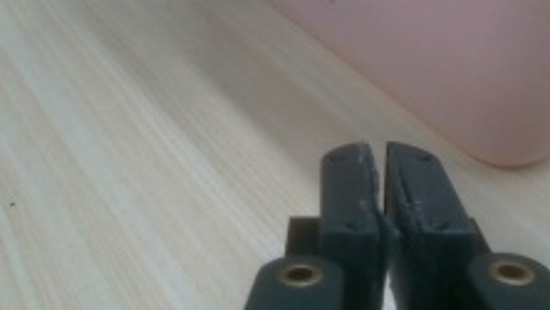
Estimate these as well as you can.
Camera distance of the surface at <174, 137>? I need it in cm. 20.0 cm from the camera.
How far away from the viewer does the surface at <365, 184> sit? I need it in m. Depth: 0.088 m.
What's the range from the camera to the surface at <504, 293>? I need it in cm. It's roughly 6.3 cm from the lens.
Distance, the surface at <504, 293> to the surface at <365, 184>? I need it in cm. My estimate is 3.0 cm.
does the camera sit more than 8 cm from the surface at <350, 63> yes
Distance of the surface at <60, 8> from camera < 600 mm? yes
